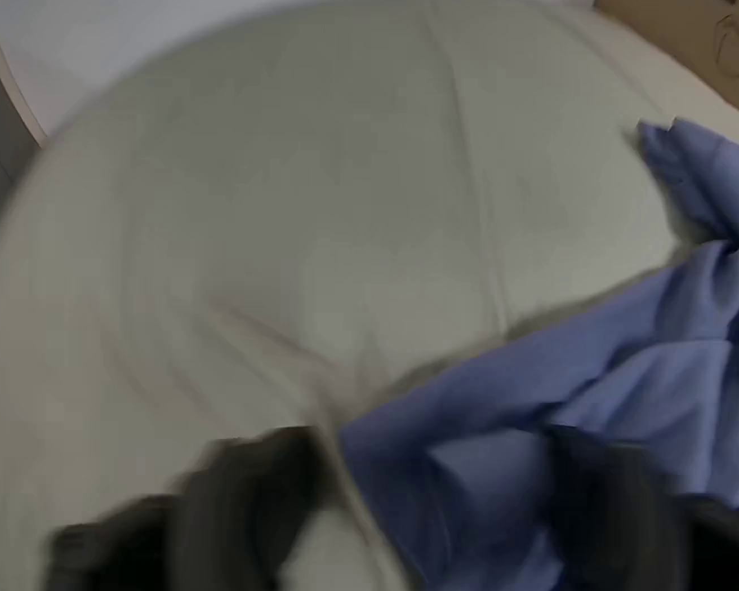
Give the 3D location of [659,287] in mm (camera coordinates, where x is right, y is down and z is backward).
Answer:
(146, -5, -117)

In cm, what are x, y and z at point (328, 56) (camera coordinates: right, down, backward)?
(-5.6, -26.0, -28.8)

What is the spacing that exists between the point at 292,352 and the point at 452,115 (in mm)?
181

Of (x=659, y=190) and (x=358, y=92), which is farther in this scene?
(x=358, y=92)

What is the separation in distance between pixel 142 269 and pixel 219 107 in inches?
7.52

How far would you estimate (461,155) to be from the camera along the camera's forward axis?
0.168m

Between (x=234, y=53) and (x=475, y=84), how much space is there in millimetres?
395

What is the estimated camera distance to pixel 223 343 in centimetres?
13.3

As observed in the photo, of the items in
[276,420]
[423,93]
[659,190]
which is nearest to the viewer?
[276,420]

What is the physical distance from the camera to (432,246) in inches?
5.47

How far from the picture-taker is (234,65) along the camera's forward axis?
0.340 m

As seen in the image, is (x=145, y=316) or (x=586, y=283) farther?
(x=145, y=316)

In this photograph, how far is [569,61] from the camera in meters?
0.250

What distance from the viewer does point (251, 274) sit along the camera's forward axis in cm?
14.8

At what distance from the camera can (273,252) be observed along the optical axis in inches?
5.99

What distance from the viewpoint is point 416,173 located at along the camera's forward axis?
16.4 cm

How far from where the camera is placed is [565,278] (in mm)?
121

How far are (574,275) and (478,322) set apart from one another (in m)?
0.052

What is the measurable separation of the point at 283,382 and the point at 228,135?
20.5 centimetres

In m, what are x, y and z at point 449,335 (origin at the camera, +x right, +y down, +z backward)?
(0.030, 0.015, -0.118)

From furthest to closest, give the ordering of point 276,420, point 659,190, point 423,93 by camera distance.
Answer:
point 423,93 → point 659,190 → point 276,420

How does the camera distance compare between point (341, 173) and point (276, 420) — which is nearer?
point (276, 420)

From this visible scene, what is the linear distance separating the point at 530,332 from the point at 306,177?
0.144m
